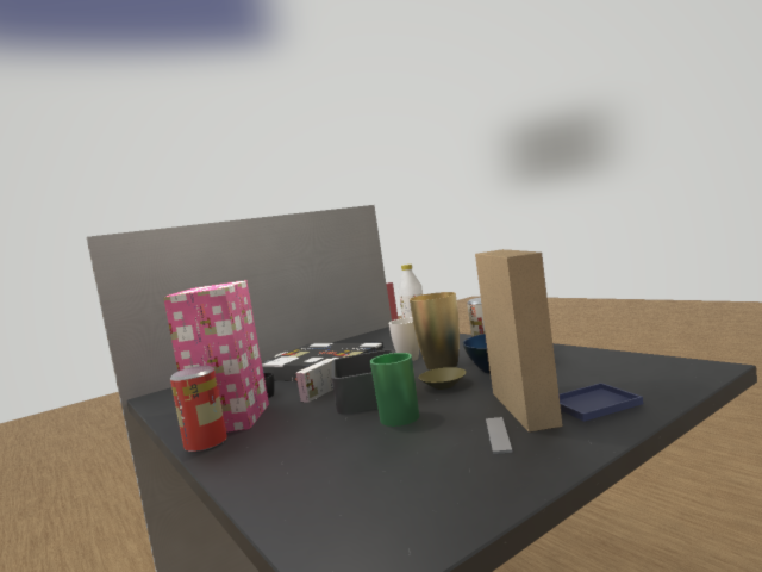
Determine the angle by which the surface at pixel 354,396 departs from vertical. approx. 0 degrees
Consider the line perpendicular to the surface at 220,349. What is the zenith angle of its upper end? approx. 90 degrees
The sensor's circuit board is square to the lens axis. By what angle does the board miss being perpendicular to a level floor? approx. 6 degrees
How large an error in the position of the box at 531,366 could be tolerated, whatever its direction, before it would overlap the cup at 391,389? approx. 129 mm
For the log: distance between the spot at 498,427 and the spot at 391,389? approx. 164 mm
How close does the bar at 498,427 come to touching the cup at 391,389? approx. 107 mm
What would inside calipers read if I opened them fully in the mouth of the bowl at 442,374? approx. 84 mm
